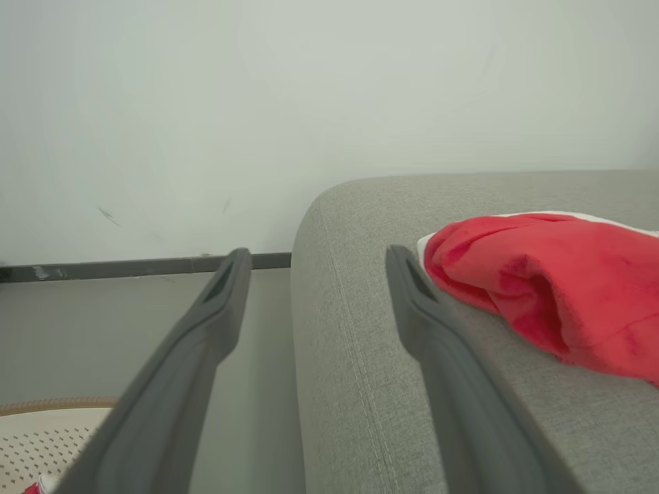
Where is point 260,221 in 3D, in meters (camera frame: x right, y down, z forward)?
(-0.166, -0.062, 0.811)

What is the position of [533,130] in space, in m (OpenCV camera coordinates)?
(0.428, -0.246, 0.764)

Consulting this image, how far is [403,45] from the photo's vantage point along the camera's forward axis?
2.101 feet

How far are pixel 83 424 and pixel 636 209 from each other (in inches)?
29.60

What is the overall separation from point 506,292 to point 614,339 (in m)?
0.06

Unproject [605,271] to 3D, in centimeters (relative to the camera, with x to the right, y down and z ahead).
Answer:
(15.3, 1.4, 19.6)

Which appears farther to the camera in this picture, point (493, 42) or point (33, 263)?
point (33, 263)

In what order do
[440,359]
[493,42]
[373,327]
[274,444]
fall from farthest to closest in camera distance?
1. [493,42]
2. [274,444]
3. [373,327]
4. [440,359]

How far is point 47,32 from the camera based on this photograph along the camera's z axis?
0.55 m

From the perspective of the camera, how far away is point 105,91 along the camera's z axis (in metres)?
0.61

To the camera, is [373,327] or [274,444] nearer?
[373,327]

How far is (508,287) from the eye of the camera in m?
0.21

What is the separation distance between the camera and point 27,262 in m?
0.76

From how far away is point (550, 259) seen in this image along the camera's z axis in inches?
7.68

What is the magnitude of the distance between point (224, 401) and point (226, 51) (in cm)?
62.7

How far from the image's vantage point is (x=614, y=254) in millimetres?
205

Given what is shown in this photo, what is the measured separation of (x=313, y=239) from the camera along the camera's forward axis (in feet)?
1.44

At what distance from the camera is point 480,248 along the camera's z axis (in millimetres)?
233

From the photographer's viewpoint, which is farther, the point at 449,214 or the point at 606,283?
the point at 449,214

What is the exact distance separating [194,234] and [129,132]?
25.4cm

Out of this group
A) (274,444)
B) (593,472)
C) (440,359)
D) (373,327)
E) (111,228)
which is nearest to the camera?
(440,359)

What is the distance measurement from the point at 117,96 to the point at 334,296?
59.3cm

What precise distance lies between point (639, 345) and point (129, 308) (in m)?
0.85
